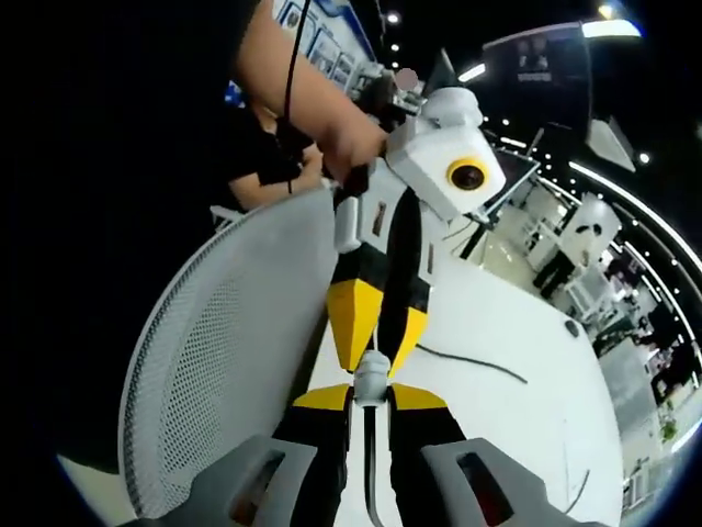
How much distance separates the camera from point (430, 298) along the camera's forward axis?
479 mm

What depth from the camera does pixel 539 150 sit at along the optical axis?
148.66 inches

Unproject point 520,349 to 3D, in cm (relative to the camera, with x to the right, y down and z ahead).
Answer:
(39.5, 19.2, 45.5)

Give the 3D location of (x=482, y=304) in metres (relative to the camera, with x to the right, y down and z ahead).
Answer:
(0.309, 0.082, 0.534)

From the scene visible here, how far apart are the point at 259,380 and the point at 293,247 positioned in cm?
17.2

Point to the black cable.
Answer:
(370, 455)

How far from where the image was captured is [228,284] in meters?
0.19

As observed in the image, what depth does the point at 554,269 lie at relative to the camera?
2.53 metres

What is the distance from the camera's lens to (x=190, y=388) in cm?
12.1

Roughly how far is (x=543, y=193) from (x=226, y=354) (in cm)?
621.2

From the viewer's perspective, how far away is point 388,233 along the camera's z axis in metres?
0.14

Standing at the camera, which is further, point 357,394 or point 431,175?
point 431,175

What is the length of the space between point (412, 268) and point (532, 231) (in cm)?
476.8

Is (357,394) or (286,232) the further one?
(286,232)

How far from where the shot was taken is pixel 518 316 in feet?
1.85

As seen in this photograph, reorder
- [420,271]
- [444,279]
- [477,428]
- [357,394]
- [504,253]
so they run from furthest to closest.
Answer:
[504,253] → [444,279] → [477,428] → [420,271] → [357,394]

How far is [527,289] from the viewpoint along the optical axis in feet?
8.82

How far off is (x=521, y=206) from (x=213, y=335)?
19.905ft
